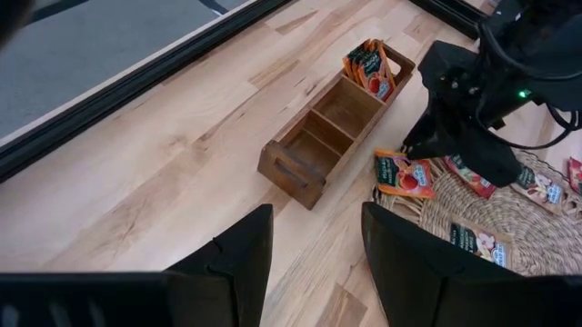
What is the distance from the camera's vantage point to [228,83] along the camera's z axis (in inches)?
15.86

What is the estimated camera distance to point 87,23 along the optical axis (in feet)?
4.982

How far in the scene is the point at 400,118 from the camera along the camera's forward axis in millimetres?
438

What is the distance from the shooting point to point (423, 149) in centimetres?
35.9

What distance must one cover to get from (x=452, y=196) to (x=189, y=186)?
32.5 centimetres

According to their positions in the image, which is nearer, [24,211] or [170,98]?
[24,211]

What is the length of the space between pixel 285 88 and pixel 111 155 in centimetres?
23.5

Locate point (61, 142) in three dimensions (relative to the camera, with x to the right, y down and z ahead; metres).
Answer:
(-0.245, -0.026, 0.309)

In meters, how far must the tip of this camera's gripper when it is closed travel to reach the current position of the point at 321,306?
0.218

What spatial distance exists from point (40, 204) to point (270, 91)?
0.941ft

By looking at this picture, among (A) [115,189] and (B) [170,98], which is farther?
(B) [170,98]

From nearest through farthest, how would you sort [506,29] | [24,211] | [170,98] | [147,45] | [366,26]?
[506,29], [24,211], [170,98], [366,26], [147,45]

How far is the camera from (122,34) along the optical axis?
1533 mm

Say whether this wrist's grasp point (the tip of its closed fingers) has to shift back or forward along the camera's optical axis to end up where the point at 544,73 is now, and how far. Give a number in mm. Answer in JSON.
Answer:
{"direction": "forward", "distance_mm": 108}

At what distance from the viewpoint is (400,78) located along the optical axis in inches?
16.45

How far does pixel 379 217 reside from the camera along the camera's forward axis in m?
0.090

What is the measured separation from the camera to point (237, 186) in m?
0.334

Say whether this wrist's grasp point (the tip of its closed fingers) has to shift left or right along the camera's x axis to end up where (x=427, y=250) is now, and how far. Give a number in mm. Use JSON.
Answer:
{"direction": "right", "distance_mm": 21}

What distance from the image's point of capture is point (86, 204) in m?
0.290

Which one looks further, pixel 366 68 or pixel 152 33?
pixel 152 33

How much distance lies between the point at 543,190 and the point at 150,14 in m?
1.919

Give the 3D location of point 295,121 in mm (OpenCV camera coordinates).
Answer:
(3, -51, 329)

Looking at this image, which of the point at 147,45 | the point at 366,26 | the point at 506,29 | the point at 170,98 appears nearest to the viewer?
the point at 506,29

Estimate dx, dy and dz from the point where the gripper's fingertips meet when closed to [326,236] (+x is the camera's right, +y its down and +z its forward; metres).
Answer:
(0.027, 0.058, 0.217)

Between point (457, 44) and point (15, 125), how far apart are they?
1.563 meters

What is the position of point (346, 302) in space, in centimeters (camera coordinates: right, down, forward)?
(5.5, 13.7, 29.7)

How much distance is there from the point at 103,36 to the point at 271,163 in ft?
5.430
